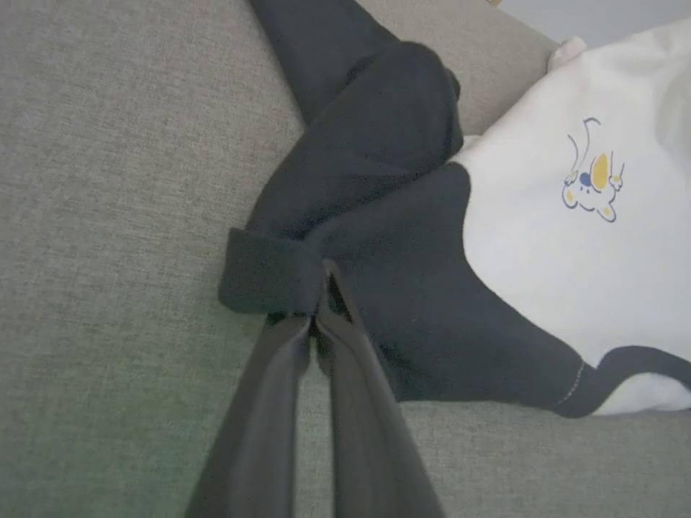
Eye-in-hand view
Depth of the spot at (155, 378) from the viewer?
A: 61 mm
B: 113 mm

B

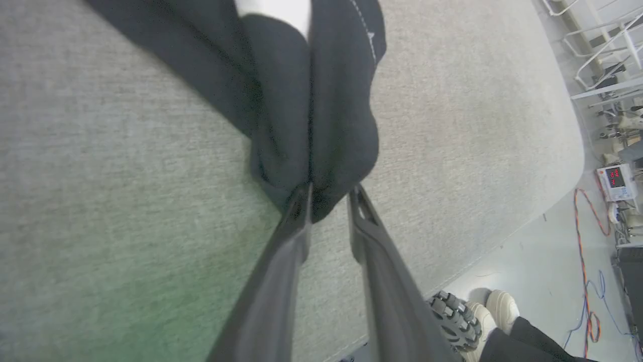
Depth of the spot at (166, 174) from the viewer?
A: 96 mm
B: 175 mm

A

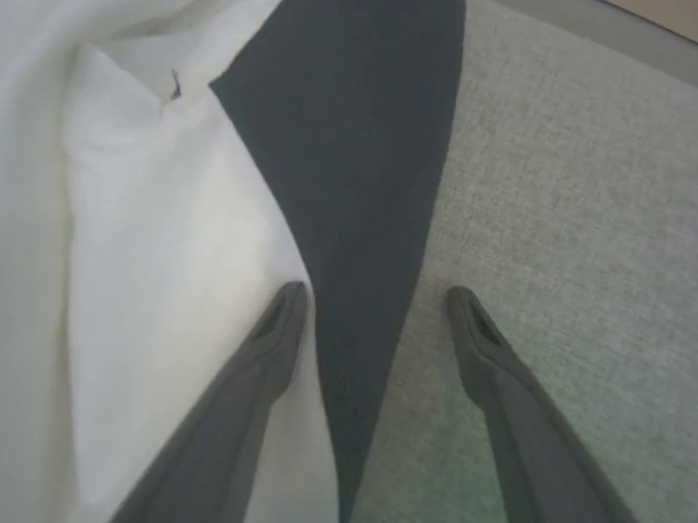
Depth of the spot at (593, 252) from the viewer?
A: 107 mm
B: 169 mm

A

